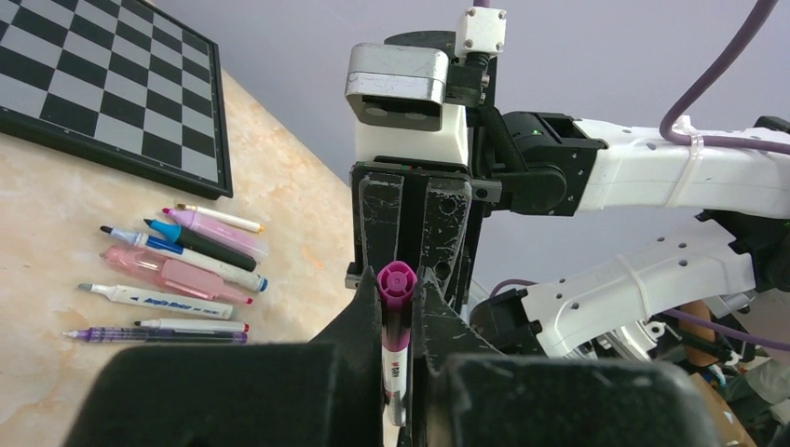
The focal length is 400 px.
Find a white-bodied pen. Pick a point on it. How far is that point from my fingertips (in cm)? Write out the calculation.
Where the fingertips would meet: pixel (401, 275), depth: about 14.9 cm
White-bodied pen: pixel (166, 323), depth: about 29.4 cm
Forward = object depth - fingertip depth = 29.4 - 14.9 = 14.5 cm
Right of the fingertips: about -17.3 cm
Down from the fingertips: about 5.4 cm
Distance = sqrt(forward^2 + right^2 + down^2) = sqrt(14.5^2 + (-17.3)^2 + 5.4^2) = 23.2 cm
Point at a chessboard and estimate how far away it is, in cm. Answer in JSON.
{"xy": [111, 74], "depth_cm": 39.2}
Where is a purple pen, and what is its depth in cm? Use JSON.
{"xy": [396, 278], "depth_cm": 12.4}
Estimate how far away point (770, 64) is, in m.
0.548
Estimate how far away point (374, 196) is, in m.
0.198
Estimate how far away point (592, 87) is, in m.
0.595
